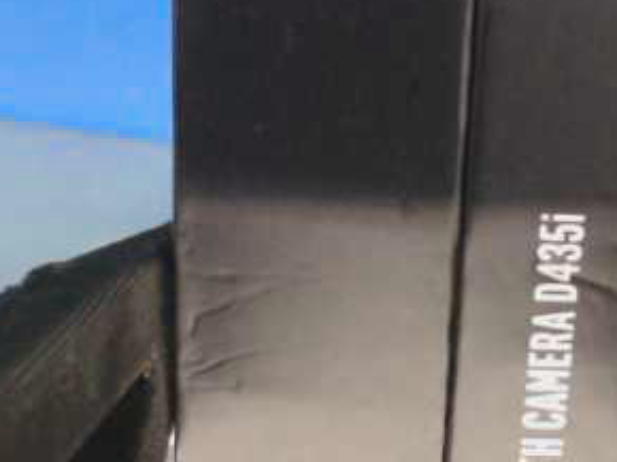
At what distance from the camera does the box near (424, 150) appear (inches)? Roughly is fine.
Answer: About 5 in.
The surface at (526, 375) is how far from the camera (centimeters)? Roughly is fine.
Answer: 14 cm, roughly.
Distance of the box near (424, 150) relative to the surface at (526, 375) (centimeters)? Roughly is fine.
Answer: My estimate is 3 cm.
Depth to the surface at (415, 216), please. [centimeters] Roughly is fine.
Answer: Depth: 14 cm.
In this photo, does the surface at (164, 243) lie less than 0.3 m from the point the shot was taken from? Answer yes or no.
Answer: Yes
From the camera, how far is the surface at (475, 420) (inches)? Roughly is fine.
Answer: The camera is 6 in from the surface at (475, 420).
